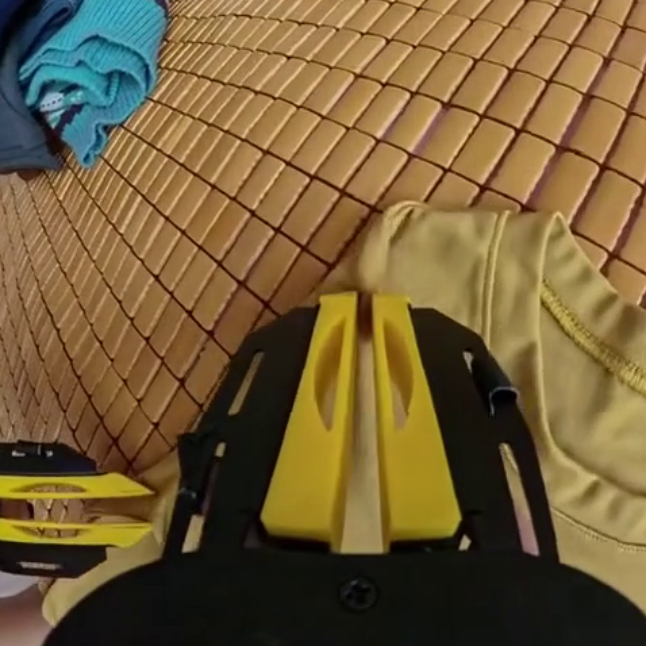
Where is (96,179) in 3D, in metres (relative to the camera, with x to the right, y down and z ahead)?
(-0.281, -0.169, 0.400)

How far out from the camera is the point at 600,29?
16.8 cm

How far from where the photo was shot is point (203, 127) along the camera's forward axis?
319mm

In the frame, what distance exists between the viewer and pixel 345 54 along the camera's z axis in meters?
0.26

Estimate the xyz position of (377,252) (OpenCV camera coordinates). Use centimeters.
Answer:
(3.0, -3.9, 20.6)

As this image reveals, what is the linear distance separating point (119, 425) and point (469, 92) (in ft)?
1.22

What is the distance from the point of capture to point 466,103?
20.8 cm

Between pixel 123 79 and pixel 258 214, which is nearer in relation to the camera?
pixel 258 214

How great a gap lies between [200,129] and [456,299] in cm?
28.2

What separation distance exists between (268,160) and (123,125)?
0.889ft

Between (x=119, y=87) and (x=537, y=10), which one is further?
(x=119, y=87)

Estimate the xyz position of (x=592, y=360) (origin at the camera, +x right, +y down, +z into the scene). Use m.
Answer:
(0.131, 0.020, 0.156)

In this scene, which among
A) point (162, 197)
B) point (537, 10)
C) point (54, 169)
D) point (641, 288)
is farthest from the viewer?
point (54, 169)

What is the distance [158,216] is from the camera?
319mm

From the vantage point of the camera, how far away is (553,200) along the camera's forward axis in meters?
0.18

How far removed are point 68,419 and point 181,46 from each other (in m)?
0.46

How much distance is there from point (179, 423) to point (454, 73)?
318mm

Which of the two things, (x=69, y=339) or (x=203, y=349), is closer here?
(x=203, y=349)

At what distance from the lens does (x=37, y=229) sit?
18.60 inches

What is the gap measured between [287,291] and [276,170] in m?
0.10

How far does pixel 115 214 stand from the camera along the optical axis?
35.8 cm

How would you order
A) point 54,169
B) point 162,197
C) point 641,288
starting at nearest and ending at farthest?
point 641,288, point 162,197, point 54,169

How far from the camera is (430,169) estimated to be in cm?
21.3
